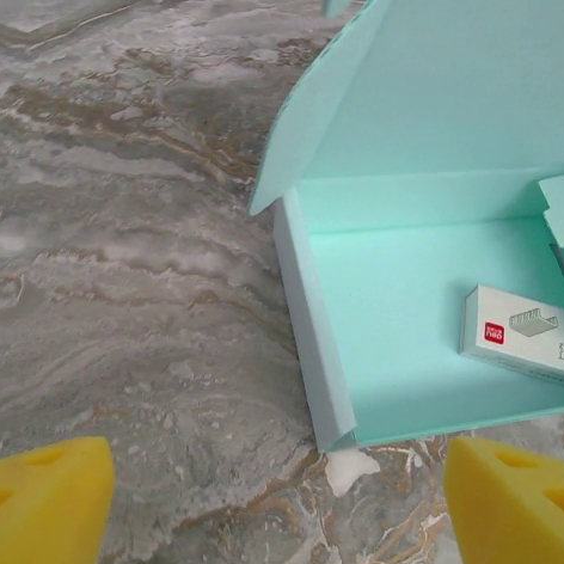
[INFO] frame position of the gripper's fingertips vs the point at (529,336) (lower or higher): Lower.
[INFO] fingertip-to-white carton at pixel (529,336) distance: 155 millimeters.
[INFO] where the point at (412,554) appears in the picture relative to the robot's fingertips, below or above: Below.
